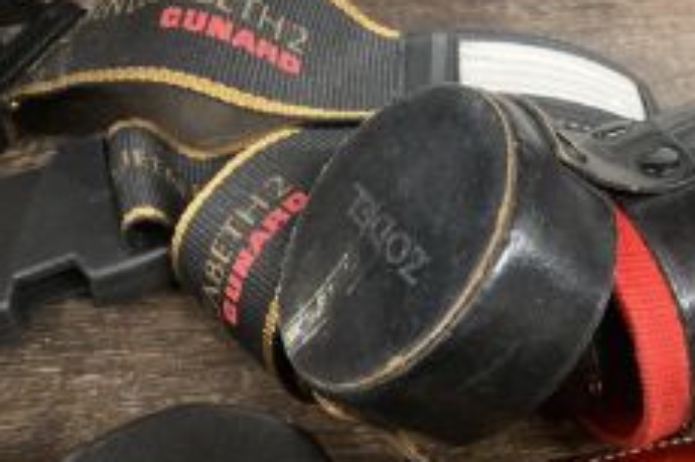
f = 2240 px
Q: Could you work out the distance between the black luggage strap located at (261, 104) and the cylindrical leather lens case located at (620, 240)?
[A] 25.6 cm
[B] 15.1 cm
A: B
